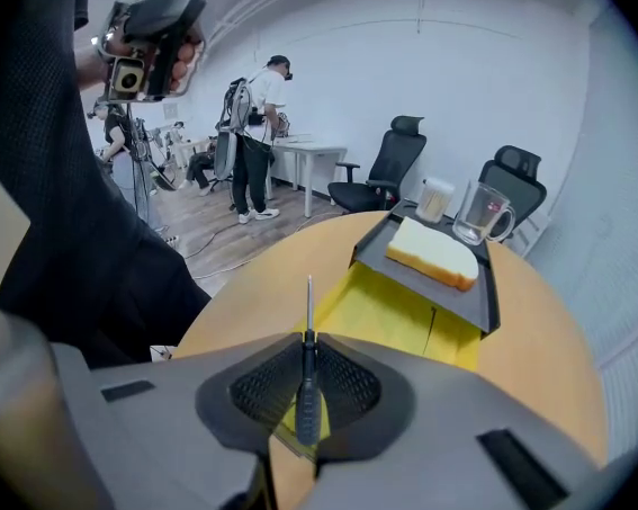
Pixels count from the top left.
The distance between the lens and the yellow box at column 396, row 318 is 0.23 meters.
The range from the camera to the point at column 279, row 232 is 1.65 meters.
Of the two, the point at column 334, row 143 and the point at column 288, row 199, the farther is the point at column 288, row 199.
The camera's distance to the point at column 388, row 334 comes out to 0.21 meters.
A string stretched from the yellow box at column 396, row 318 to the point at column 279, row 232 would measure 1.55 meters.
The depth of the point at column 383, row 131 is 1.38 meters.
